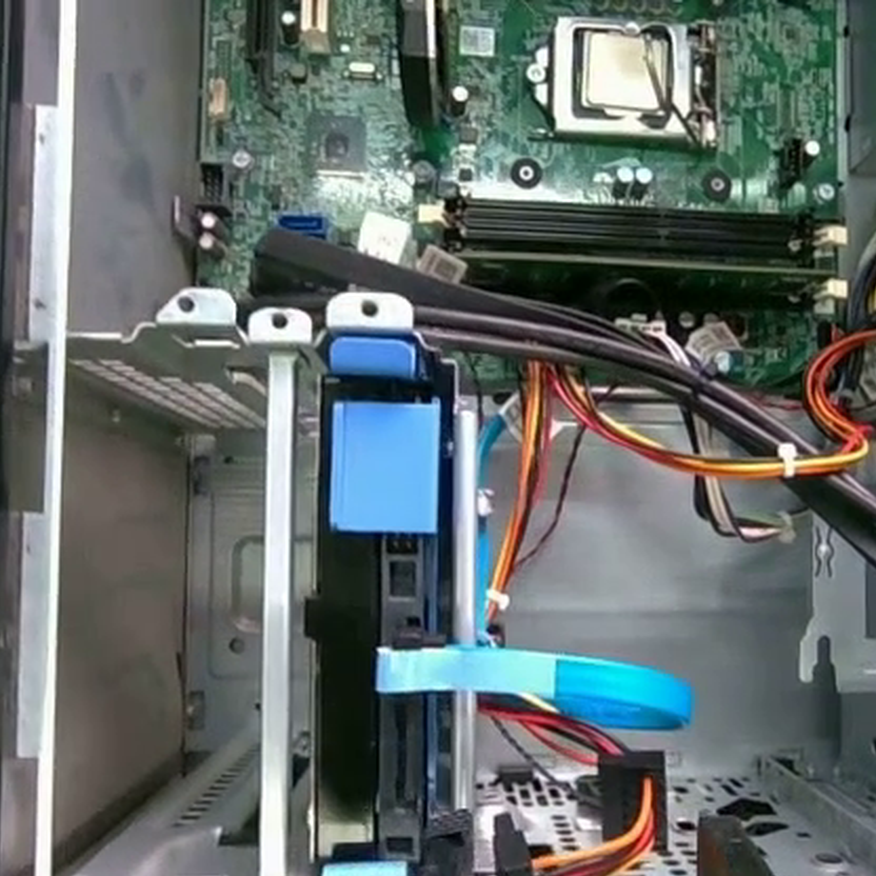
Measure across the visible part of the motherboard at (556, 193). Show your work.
Physical span ≈ 24.2 cm
Edge pixels: (198, 193), (839, 193)
Span in the image = 839 − 198 = 641 px
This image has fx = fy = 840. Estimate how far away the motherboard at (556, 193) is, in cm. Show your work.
Distance = focal length × physical span ÷ span in the image = 840 × 24.2 ÷ 641 = 31.7 cm
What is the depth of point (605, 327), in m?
0.260
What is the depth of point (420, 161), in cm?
31.2
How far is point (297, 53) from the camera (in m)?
0.307
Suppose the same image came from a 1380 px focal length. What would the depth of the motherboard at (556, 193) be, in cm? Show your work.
Distance = focal length × physical span ÷ span in the image = 1380 × 24.2 ÷ 641 = 52.1 cm
